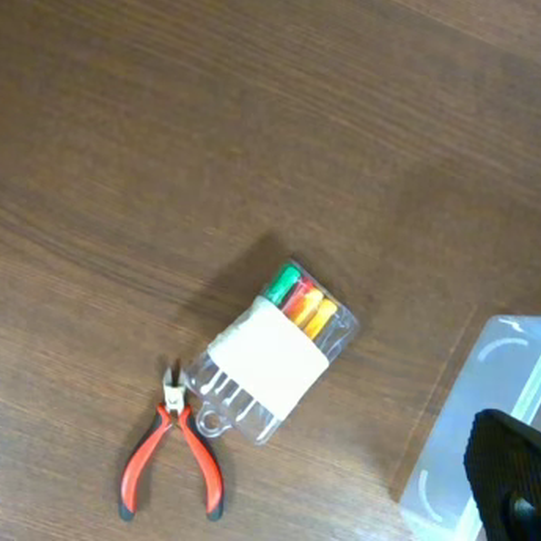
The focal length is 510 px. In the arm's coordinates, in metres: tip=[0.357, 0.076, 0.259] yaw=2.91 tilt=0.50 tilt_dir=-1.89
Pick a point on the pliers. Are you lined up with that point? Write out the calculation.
Pliers: pixel (173, 408)
Going straight down, the gripper lands at: (208, 323)
Error right in the image ~ -0.023 m
Error up in the image ~ -0.058 m
Image right, in the arm's axes = (cos(yaw), sin(yaw)) = (cos(2.91), sin(2.91)) = (-0.973, 0.230)
Image up, in the arm's axes = (-sin(yaw), cos(yaw)) = (-0.230, -0.973)
Move = error right * image right + error up * image up = -0.023 * (-0.973, 0.230) + (-0.058) * (-0.230, -0.973) = (0.036, 0.051) m
Goal = tip + move = (0.357, 0.076) + (0.036, 0.051) = (0.393, 0.127) m
Length of the move = sqrt(0.036**2 + 0.051**2) = 0.062 m
Lined up (within 0.02 m)? 0.062 >= 0.02, so no
